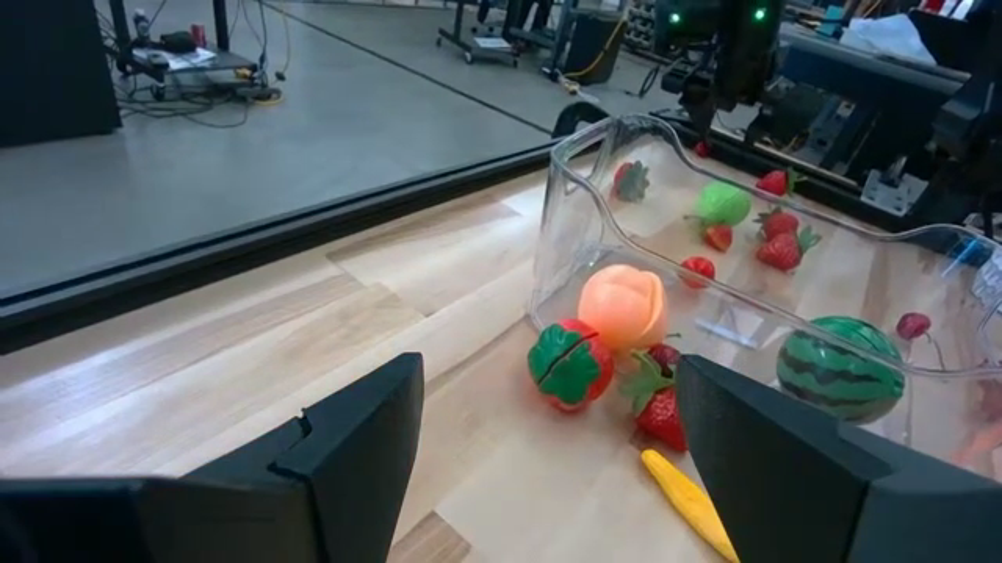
**open gripper how much for the peach in millimeters? Leave out the unit.**
50

